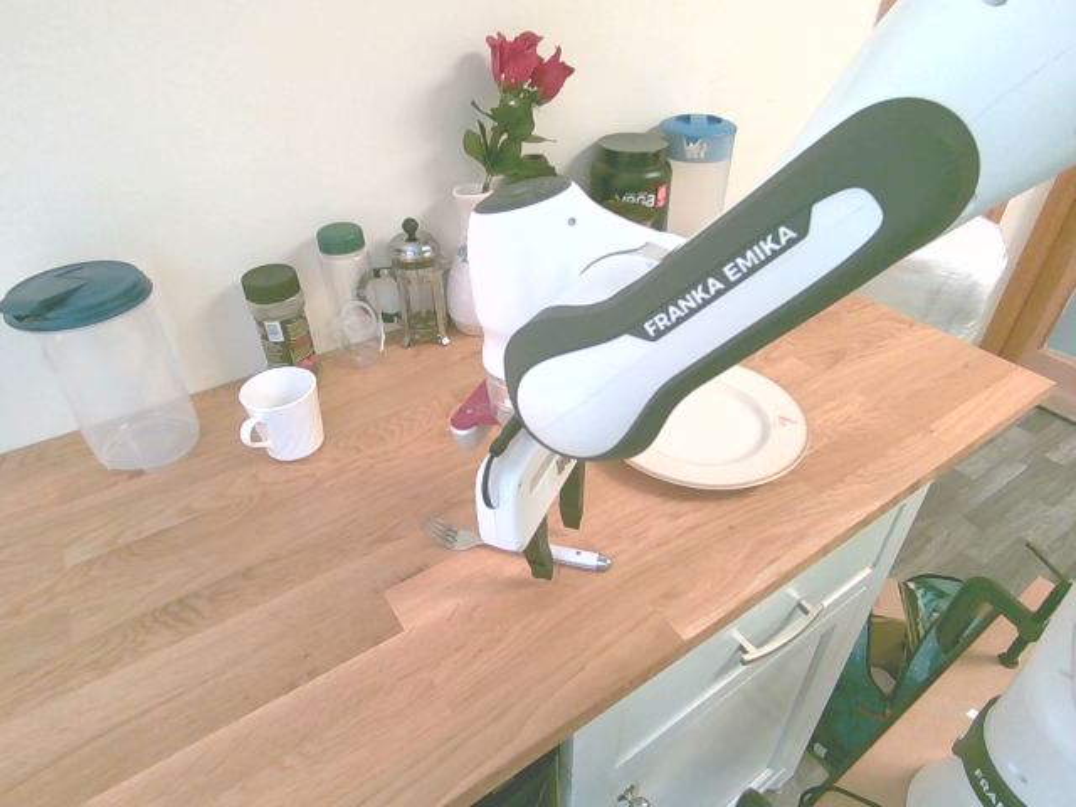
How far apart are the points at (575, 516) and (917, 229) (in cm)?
44.8
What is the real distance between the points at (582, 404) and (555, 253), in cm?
12.6
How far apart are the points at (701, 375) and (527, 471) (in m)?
0.196
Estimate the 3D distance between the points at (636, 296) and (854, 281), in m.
0.096
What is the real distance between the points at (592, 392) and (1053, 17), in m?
0.233
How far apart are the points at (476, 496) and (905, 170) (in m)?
0.341
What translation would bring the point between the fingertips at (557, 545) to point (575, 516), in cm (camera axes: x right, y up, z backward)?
1.9, 2.4, -1.9
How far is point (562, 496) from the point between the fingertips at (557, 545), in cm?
4.7
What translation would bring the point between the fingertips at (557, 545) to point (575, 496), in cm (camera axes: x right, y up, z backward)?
1.8, 4.7, -0.2
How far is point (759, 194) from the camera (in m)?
0.287
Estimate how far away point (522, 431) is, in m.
0.505
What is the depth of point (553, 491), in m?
0.549
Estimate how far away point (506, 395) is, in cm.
49.4
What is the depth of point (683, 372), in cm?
32.9
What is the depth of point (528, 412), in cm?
37.4
